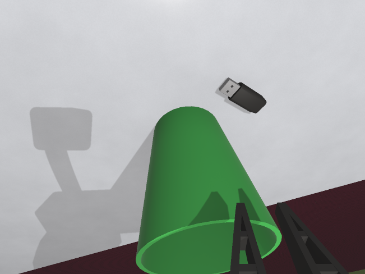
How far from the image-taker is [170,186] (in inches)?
5.26

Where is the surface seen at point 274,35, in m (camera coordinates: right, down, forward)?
(0.066, -0.073, 0.165)

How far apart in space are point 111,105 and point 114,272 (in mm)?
2583

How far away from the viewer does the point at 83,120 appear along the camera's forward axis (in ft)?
0.647

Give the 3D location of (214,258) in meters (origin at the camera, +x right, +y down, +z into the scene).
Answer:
(0.024, 0.093, 0.175)

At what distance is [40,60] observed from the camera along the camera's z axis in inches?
6.26

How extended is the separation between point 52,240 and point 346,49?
0.419 m

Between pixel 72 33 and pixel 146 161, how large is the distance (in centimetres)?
13.5

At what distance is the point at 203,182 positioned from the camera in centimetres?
12.8

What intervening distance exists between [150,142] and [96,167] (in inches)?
2.61

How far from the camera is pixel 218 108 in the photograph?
205mm

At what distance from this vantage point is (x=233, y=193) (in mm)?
124

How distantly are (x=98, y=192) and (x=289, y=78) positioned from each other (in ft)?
0.769

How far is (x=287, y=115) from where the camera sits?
22.0 centimetres

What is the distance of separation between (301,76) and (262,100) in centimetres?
3.8

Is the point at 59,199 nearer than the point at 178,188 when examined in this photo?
No

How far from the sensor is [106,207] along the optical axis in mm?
293

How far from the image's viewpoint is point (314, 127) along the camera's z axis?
0.235 metres

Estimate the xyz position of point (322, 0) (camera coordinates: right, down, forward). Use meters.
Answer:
(0.093, -0.090, 0.153)
